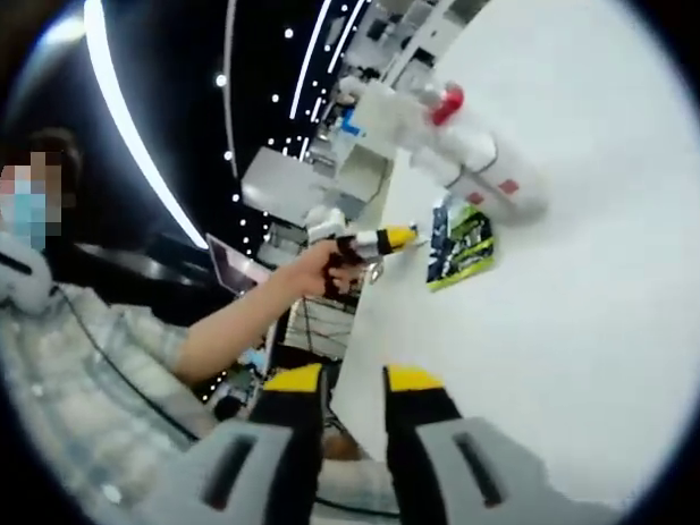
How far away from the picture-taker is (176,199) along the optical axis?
2.16 metres

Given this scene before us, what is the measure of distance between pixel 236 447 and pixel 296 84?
597.9cm

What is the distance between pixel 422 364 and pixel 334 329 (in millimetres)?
1688

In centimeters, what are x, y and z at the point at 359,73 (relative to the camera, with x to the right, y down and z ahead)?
(19.6, -466.8, 447.9)

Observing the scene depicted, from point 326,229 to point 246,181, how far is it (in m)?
4.58

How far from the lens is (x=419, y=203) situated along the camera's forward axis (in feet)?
1.44

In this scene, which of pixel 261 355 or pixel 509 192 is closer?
pixel 509 192

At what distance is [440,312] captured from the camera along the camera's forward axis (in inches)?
10.63

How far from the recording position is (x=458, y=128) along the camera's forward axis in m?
0.14

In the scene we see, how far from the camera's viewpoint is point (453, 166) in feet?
0.58

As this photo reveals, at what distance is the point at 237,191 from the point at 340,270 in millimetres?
4973

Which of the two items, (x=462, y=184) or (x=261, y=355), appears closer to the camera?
(x=462, y=184)

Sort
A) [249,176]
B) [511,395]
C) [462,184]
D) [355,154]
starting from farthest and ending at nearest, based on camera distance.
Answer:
[249,176]
[355,154]
[462,184]
[511,395]

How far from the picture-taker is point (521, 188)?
0.15 meters

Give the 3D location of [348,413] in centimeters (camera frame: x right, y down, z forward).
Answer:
(-0.3, 28.4, 38.2)

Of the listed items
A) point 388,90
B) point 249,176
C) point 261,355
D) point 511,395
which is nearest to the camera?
point 511,395

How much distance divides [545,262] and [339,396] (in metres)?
0.46

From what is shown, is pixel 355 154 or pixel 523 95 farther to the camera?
pixel 355 154

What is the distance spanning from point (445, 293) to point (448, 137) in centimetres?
18.7

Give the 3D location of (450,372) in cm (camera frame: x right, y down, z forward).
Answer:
(10.4, 11.4, 21.2)

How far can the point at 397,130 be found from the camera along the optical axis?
188 millimetres

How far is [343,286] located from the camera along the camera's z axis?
40.0 cm

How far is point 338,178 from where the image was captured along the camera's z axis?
3464 mm
